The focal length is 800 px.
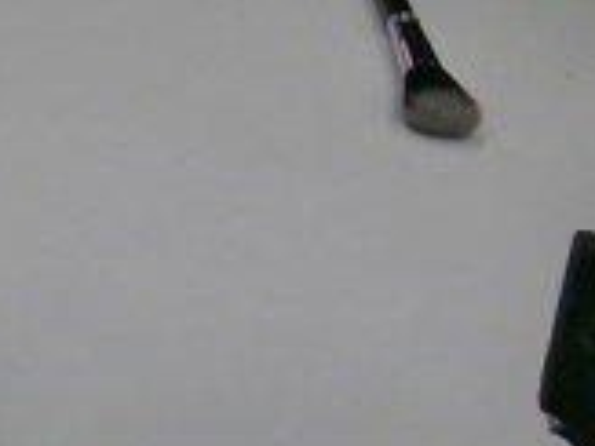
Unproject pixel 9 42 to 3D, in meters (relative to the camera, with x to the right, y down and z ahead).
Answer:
(-0.123, -0.079, 0.327)

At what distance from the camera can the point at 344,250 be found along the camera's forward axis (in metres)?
0.254

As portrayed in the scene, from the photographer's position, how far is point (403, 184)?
0.285 meters

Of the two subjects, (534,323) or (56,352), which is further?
(534,323)

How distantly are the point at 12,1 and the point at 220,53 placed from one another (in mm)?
106

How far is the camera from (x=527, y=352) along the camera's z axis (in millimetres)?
232

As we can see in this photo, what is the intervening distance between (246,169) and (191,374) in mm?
93

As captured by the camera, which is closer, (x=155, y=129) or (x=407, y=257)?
(x=407, y=257)

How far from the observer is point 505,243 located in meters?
0.268

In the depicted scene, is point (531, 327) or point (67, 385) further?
point (531, 327)

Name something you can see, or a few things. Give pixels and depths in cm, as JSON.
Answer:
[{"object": "brush", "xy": [414, 42], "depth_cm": 33.9}]

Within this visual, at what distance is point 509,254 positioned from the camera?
0.866 feet

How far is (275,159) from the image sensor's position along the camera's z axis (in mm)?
286

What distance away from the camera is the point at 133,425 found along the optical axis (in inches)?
7.52

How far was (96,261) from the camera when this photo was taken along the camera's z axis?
23.3 cm

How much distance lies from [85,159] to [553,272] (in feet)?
0.502

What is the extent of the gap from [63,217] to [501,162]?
15.5 centimetres

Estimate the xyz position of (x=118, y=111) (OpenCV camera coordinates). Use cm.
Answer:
(-6.8, -4.2, 29.7)
